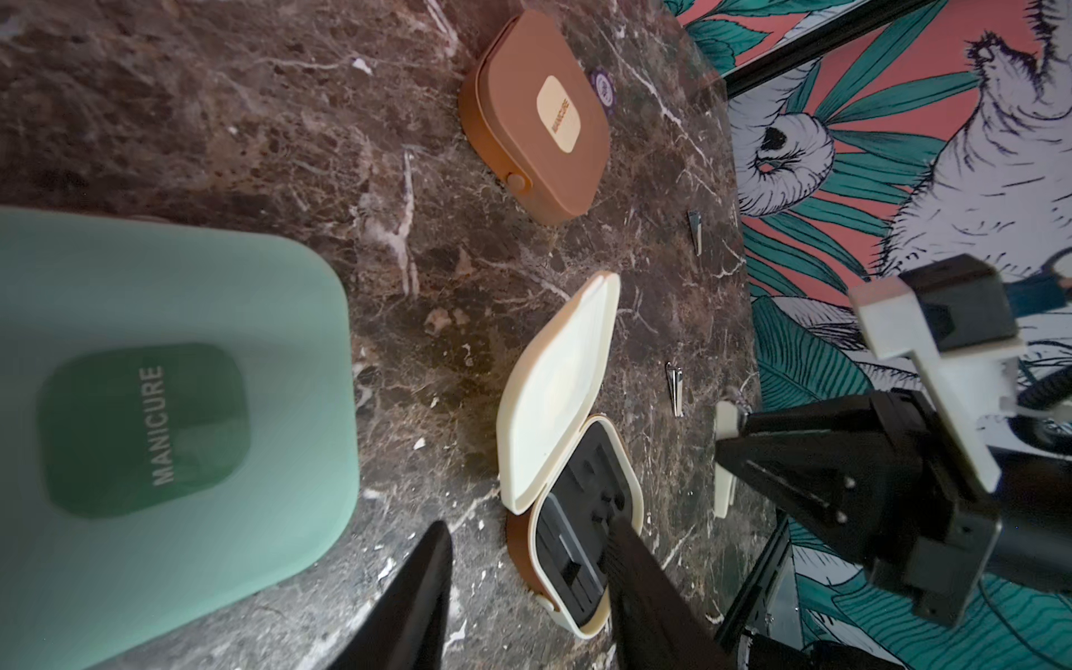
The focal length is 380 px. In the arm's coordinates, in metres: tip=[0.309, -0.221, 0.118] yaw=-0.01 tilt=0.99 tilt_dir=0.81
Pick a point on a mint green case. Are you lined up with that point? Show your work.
Mint green case: pixel (173, 406)
Going straight down, the gripper lands at: (359, 482)
Offset right in the picture ≈ -0.065 m
Offset up in the picture ≈ 0.030 m
Picture right, in the arm's axes = (cos(yaw), sin(yaw)) = (cos(-0.01), sin(-0.01)) = (1.000, -0.010)
Picture up, in the arm's axes = (-sin(yaw), cos(yaw)) = (0.010, 1.000)
Move = offset right × picture right + offset up × picture up = -0.065 × (1.000, -0.010) + 0.030 × (0.010, 1.000) = (-0.065, 0.031) m
Goal = tip + move = (0.309, -0.221) + (-0.065, 0.031) = (0.244, -0.190) m
Length of the move = √((-0.065)² + 0.031²) = 0.072 m
Lined up (within 0.02 m)? 0.072 ≥ 0.02, so no
